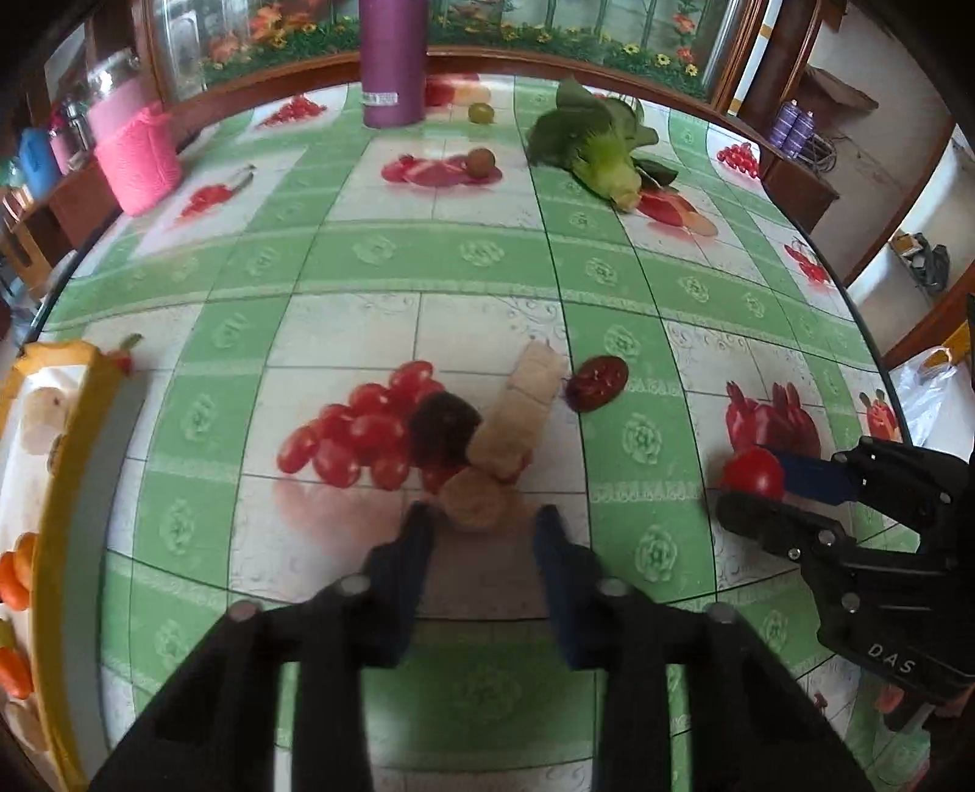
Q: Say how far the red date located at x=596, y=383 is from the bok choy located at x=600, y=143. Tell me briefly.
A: It's about 19.9 centimeters.
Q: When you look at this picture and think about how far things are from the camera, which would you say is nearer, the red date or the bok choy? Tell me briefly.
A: The red date is closer to the camera.
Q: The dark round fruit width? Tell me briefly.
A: About 2.1 centimeters.
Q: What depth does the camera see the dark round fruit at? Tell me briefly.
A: The depth is 12.2 centimeters.
